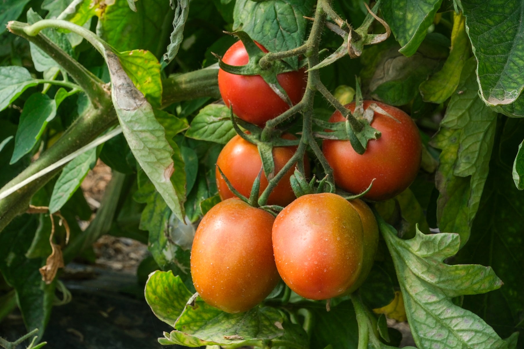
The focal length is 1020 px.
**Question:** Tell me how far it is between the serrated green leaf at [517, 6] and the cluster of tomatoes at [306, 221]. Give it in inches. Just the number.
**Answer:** 6.6

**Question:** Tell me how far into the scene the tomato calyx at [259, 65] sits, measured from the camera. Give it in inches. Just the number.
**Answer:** 22.2

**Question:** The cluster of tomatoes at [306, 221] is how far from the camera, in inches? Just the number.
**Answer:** 20.8

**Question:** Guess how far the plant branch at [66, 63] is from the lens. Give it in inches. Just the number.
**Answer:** 24.5

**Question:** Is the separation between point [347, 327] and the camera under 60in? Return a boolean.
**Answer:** true

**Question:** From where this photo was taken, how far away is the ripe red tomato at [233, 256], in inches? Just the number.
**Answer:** 21.5

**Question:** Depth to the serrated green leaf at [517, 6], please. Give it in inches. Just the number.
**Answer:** 22.0

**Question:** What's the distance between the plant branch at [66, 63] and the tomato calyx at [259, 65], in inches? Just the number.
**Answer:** 5.2

